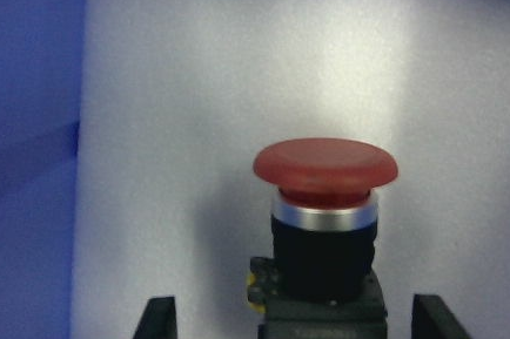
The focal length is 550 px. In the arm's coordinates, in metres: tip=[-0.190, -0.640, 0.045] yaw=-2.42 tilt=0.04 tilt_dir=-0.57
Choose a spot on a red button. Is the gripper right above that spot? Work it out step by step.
Red button: pixel (323, 195)
Going straight down, the gripper lands at: (292, 321)
Gap right in the picture ≈ 0.007 m
Gap up in the picture ≈ 0.042 m
Picture right, in the arm's axes = (cos(yaw), sin(yaw)) = (cos(-2.42), sin(-2.42)) = (-0.751, -0.661)
Picture up, in the arm's axes = (-sin(yaw), cos(yaw)) = (0.661, -0.751)
Move = gap right × picture right + gap up × picture up = 0.007 × (-0.751, -0.661) + 0.042 × (0.661, -0.751) = (0.023, -0.036) m
Target = tip + move = (-0.190, -0.640) + (0.023, -0.036) = (-0.167, -0.676) m
Length of the move = √(0.023² + (-0.036)²) = 0.043 m
Lined up (within 0.02 m)? 0.043 ≥ 0.02, so no
